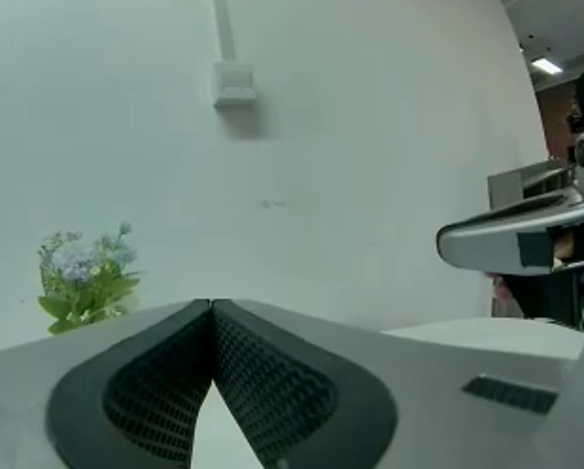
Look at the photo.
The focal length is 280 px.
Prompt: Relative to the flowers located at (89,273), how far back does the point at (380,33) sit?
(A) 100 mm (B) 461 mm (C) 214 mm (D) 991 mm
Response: B

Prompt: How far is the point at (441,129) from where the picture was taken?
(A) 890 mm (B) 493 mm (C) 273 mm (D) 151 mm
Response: A

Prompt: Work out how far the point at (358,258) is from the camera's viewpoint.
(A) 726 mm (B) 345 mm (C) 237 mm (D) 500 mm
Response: A

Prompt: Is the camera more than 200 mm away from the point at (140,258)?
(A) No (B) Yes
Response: B

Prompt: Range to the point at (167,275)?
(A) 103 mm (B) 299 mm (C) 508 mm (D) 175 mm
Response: C

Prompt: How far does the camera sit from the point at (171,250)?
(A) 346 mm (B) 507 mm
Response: B

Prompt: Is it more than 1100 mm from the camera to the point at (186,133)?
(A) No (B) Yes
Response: A

